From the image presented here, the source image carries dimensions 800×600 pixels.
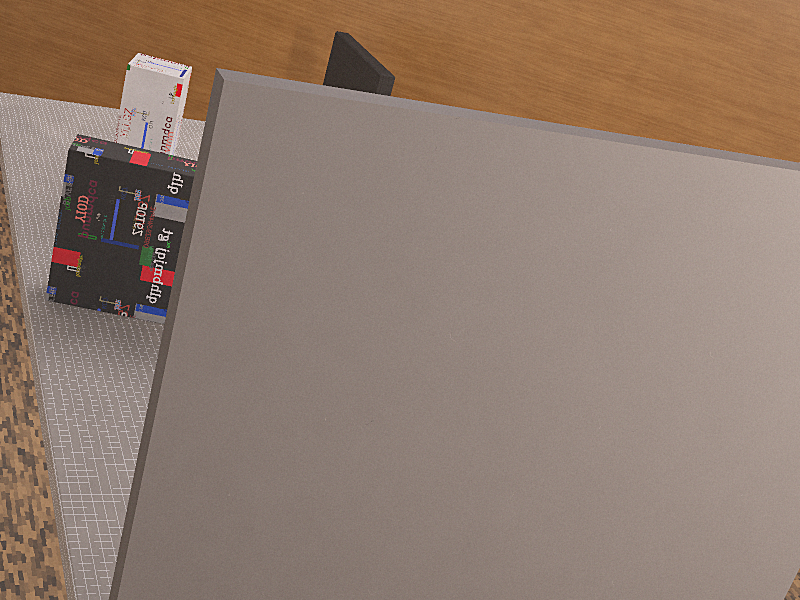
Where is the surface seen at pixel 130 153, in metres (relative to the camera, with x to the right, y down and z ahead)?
(-0.303, -0.165, 1.292)

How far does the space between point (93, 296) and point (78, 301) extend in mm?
19

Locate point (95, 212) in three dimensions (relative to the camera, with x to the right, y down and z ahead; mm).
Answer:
(-341, -98, 1288)

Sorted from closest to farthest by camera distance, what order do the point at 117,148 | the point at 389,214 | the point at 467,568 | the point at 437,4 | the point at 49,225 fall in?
1. the point at 389,214
2. the point at 467,568
3. the point at 117,148
4. the point at 49,225
5. the point at 437,4

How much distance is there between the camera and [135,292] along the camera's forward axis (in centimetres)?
133.4

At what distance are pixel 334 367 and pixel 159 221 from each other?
0.650 meters

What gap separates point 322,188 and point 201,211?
6.9 cm

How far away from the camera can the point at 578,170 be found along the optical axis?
69.8 centimetres

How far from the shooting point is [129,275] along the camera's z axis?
4.345 ft

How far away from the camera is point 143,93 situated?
1506 millimetres

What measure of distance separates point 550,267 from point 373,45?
323.9 centimetres

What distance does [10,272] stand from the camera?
11.008 feet

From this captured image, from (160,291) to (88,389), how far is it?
0.182 metres

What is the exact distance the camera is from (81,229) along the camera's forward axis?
1.296 meters

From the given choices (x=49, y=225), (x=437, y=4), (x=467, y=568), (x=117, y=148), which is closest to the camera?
(x=467, y=568)

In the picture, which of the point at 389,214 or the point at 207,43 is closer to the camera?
the point at 389,214

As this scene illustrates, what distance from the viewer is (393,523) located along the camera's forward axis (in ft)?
2.575

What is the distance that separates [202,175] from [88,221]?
2.349ft

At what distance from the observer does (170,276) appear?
1329mm

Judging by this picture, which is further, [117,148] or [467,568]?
[117,148]

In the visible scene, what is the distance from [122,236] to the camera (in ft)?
4.275

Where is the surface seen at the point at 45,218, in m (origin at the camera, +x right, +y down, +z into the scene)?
(-0.474, -0.109, 1.536)
